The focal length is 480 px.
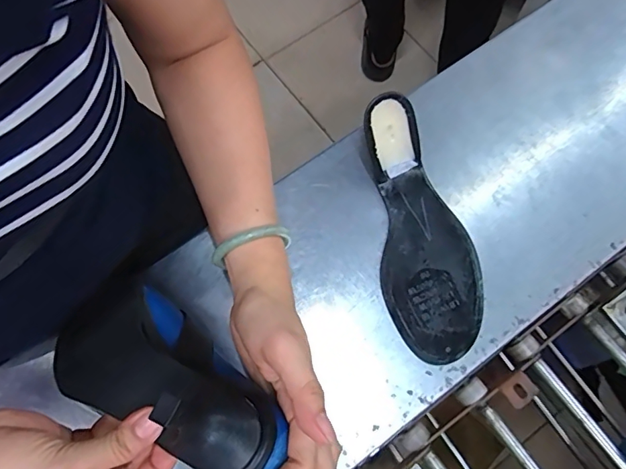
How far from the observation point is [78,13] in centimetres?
20.0

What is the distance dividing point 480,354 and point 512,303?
2.13 inches

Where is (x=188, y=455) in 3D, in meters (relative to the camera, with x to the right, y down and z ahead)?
(-0.072, 0.127, 0.278)

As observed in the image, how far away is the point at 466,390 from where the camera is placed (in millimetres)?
437

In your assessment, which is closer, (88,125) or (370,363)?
(88,125)

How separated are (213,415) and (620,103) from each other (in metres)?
0.481

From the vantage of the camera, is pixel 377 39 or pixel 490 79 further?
pixel 377 39

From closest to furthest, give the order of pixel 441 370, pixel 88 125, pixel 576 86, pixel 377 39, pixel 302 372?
pixel 88 125 → pixel 302 372 → pixel 441 370 → pixel 576 86 → pixel 377 39

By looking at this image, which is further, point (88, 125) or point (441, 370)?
point (441, 370)

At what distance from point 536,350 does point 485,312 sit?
2.88 inches

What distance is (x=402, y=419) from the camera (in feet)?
1.309

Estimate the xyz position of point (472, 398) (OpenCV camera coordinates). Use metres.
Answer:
(0.144, 0.148, 0.436)

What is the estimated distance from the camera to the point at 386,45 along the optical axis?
1.283m

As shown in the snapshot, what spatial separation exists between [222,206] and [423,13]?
126.1 centimetres

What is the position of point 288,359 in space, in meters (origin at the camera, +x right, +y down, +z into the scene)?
(-0.014, 0.072, 0.277)

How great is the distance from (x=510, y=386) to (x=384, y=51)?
1.077m

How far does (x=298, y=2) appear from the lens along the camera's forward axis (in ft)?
5.074

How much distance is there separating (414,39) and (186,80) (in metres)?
1.226

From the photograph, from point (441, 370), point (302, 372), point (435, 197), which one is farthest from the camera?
point (435, 197)

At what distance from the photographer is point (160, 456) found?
28.2 centimetres

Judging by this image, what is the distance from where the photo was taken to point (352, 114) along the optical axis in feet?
4.696

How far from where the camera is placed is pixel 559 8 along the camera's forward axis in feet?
1.687

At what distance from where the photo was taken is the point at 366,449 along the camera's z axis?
394mm
